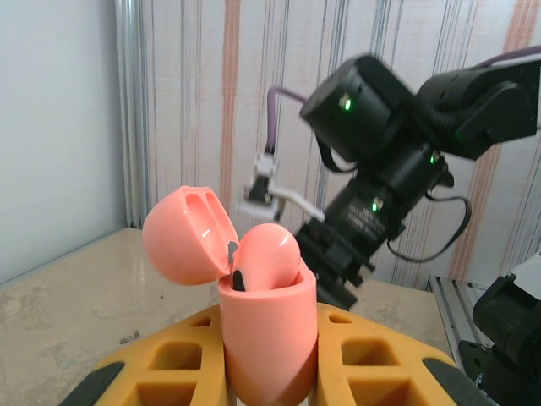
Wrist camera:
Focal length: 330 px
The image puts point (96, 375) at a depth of 60 millimetres.
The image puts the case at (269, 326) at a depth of 62 millimetres.
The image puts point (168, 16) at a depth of 725 millimetres.
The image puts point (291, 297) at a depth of 62 millimetres.
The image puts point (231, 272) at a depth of 73 millimetres.
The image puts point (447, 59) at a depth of 589 millimetres.
